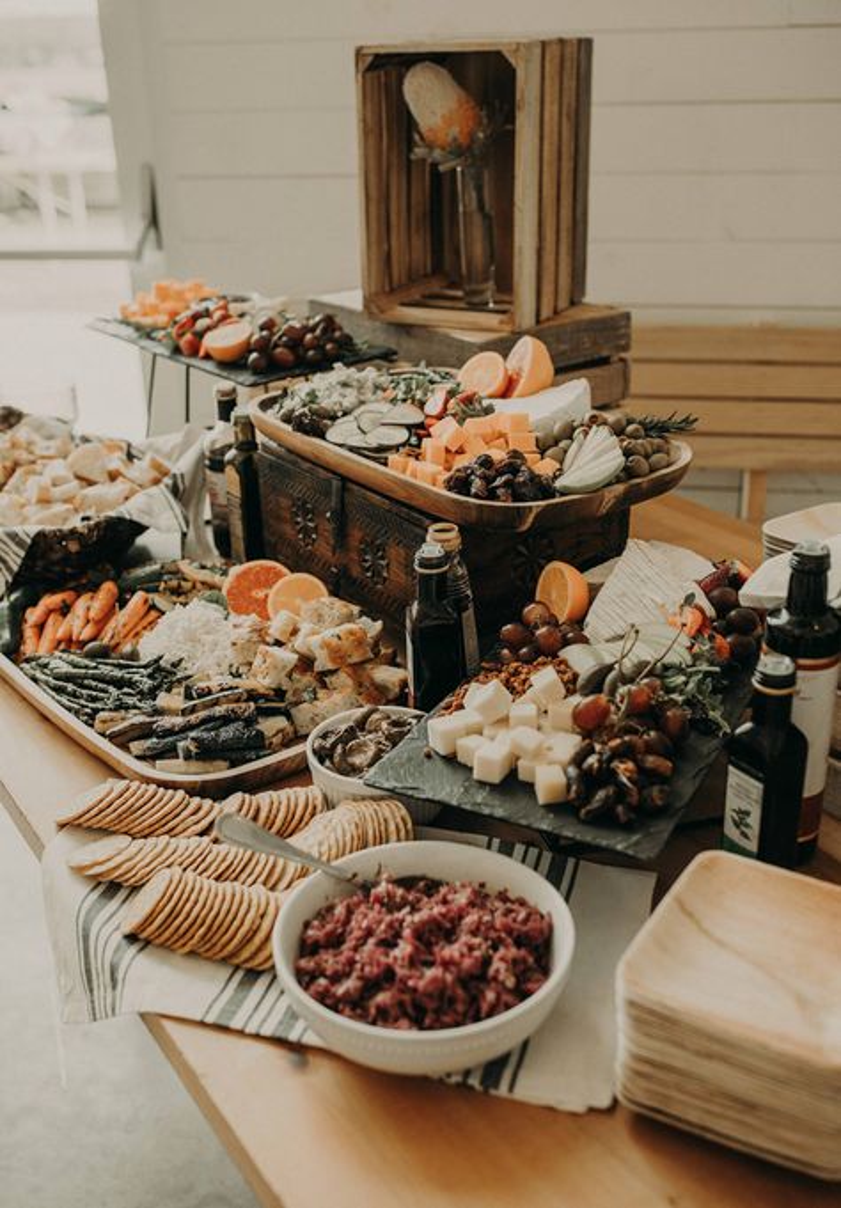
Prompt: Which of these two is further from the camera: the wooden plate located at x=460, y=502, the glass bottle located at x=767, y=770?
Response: The wooden plate

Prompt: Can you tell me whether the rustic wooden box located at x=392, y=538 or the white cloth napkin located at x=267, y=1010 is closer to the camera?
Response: The white cloth napkin

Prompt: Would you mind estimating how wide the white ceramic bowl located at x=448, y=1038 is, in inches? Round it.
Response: 8 inches

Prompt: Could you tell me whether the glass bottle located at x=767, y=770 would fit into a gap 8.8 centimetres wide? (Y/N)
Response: Y

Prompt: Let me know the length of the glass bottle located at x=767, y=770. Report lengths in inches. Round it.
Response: 6 inches

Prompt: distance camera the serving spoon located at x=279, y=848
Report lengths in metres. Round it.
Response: 1.43 metres

